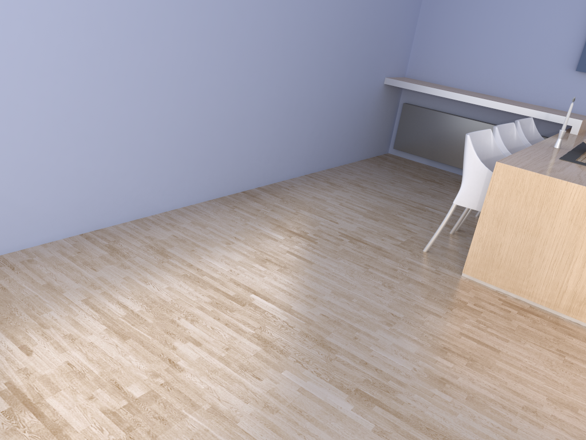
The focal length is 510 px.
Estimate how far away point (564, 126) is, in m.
3.388
